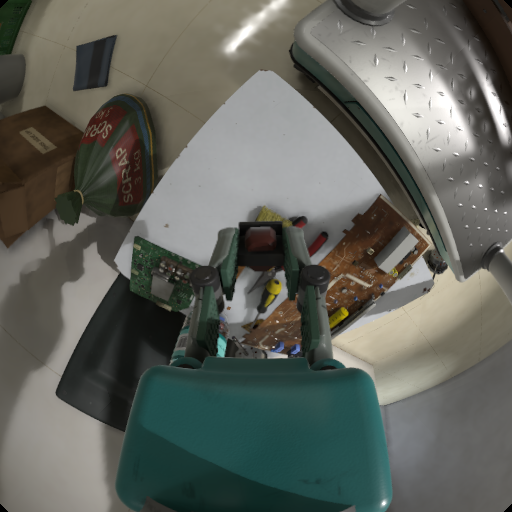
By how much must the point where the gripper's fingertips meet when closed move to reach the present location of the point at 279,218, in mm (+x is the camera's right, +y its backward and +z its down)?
(25, -118, -44)

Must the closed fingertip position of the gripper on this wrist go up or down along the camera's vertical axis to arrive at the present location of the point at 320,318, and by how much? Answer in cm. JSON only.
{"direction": "down", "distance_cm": 2.6}

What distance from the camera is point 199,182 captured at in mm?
244

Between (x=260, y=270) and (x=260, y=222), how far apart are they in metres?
0.03

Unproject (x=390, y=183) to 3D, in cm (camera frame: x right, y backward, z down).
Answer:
(34.2, -45.1, -18.4)

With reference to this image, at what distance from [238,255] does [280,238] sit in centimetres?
3.2

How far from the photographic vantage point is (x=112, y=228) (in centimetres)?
53.7

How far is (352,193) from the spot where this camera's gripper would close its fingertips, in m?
0.16

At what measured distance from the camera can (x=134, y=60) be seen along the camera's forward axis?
0.992 feet

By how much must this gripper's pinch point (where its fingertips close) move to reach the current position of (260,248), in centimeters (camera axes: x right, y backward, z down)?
(0.0, 0.4, -0.4)

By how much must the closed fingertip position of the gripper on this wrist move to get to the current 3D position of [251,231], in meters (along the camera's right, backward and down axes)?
(-0.006, 0.000, -0.015)

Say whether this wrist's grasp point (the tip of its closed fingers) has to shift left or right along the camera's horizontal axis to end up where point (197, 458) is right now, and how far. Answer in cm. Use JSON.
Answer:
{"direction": "left", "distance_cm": 1.6}

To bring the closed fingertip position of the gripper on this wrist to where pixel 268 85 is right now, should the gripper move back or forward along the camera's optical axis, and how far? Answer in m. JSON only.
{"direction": "forward", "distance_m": 0.031}

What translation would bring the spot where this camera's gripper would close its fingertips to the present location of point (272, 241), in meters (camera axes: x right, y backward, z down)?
(0.007, 0.005, -0.008)

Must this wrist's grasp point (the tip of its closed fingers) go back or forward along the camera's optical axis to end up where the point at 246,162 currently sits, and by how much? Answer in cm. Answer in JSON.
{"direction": "forward", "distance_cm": 8.8}

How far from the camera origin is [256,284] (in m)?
0.33

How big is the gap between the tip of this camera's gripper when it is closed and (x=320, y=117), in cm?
16.2

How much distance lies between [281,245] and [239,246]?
0.03 metres

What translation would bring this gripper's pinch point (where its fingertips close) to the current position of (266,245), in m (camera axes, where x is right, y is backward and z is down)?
(0.003, 0.006, -0.006)

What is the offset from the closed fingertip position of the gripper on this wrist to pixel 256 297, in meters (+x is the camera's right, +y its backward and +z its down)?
(-0.002, -0.228, 0.072)
